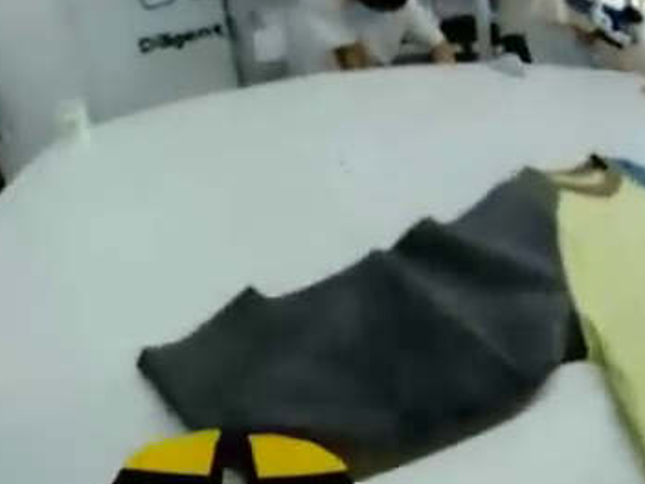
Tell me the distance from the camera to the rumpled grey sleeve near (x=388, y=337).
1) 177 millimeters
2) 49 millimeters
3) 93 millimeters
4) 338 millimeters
1) 177 millimeters
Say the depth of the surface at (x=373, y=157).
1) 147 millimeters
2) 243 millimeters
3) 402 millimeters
3) 402 millimeters
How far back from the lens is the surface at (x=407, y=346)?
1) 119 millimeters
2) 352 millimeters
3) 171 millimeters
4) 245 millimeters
3) 171 millimeters
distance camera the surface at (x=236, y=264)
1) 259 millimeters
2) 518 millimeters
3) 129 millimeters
1) 259 millimeters
